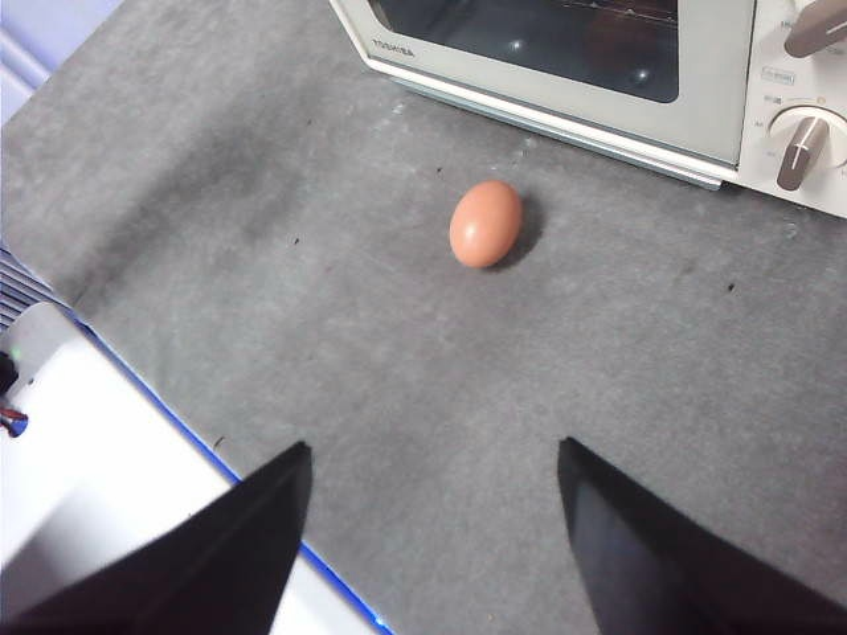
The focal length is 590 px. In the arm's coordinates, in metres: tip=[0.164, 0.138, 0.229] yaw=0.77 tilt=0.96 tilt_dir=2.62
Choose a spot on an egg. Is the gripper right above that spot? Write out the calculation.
Egg: pixel (486, 217)
Spot straight below the gripper: (591, 582)
Gap right in the picture ≈ -0.030 m
Gap up in the picture ≈ 0.199 m
Picture right, in the arm's axes = (cos(yaw), sin(yaw)) = (cos(0.77), sin(0.77)) = (0.718, 0.696)
Picture up, in the arm's axes = (-sin(yaw), cos(yaw)) = (-0.696, 0.718)
Move = gap right × picture right + gap up × picture up = -0.030 × (0.718, 0.696) + 0.199 × (-0.696, 0.718) = (-0.160, 0.122) m
New position = tip + move = (0.164, 0.138) + (-0.160, 0.122) = (0.004, 0.260) m
Length of the move = √((-0.160)² + 0.122²) = 0.201 m
Lined up (within 0.02 m)? 0.201 ≥ 0.02, so no
